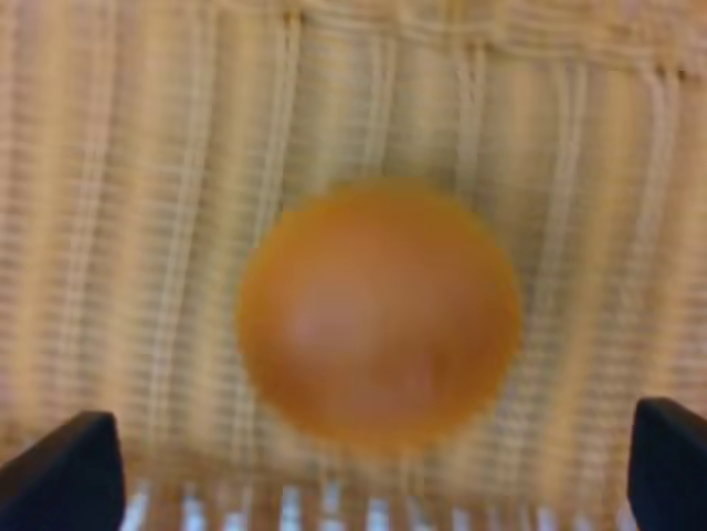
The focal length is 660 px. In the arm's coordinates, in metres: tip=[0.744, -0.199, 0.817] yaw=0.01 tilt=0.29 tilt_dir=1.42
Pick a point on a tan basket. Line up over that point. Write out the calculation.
Tan basket: pixel (166, 124)
Where the gripper would land: (353, 343)
Error right in the image ≈ -0.053 m
Error up in the image ≈ 0.065 m
Image right, in the arm's axes = (cos(yaw), sin(yaw)) = (cos(0.01), sin(0.01)) = (1.000, 0.010)
Image up, in the arm's axes = (-sin(yaw), cos(yaw)) = (-0.010, 1.000)
Move = error right × image right + error up × image up = -0.053 × (1.000, 0.010) + 0.065 × (-0.010, 1.000) = (-0.054, 0.064) m
Target = tip + move = (0.744, -0.199) + (-0.054, 0.064) = (0.690, -0.135) m
Distance to move = √((-0.054)² + 0.064²) = 0.084 m
Lined up before moving (within 0.02 m)? 0.084 ≥ 0.02, so no
